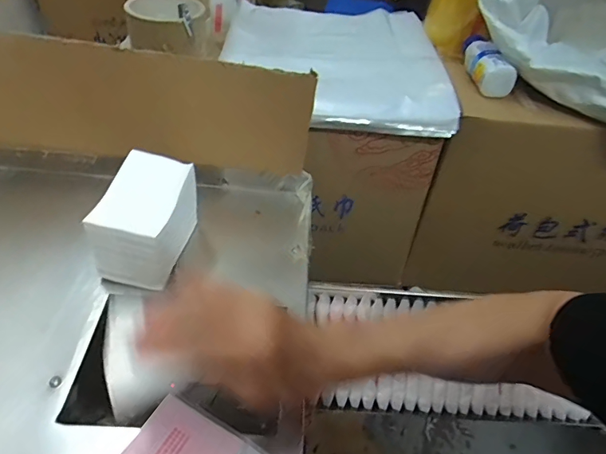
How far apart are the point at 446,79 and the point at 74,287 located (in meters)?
0.538

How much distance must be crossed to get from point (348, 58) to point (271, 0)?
2101 millimetres

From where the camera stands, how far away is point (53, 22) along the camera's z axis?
1.151m

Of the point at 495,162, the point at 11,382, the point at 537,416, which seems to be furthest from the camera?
the point at 495,162

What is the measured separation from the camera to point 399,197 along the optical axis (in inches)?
27.60

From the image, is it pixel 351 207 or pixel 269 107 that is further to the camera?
pixel 351 207

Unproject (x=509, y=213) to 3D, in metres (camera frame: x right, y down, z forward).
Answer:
(0.330, -0.021, 0.707)

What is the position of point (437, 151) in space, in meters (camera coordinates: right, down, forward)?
(0.191, -0.107, 0.630)

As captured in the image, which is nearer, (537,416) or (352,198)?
(537,416)

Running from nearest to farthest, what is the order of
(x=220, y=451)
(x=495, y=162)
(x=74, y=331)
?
(x=220, y=451), (x=74, y=331), (x=495, y=162)

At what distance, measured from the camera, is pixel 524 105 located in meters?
0.620

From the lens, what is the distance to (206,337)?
29.0cm

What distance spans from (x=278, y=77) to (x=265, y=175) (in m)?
0.134

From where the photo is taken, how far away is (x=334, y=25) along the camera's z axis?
76.3 centimetres

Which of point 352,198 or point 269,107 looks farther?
point 352,198

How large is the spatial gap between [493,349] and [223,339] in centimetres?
22.0

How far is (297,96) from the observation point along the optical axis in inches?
18.65

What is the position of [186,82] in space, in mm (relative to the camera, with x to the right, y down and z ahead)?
(-125, -154, 473)

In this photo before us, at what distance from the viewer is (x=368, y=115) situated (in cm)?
59.9

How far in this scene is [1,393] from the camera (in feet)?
1.227

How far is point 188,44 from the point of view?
565mm

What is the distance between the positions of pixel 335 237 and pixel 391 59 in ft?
0.963

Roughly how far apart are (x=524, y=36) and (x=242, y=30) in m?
0.421
